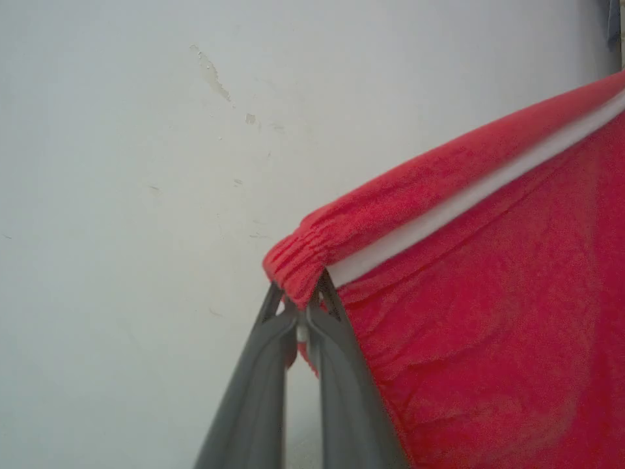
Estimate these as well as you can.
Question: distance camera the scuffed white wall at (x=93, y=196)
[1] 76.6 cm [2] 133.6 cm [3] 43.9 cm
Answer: 3

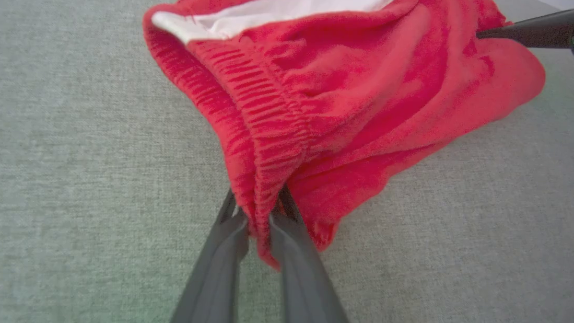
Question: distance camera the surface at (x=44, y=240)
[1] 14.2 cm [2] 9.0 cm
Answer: 2

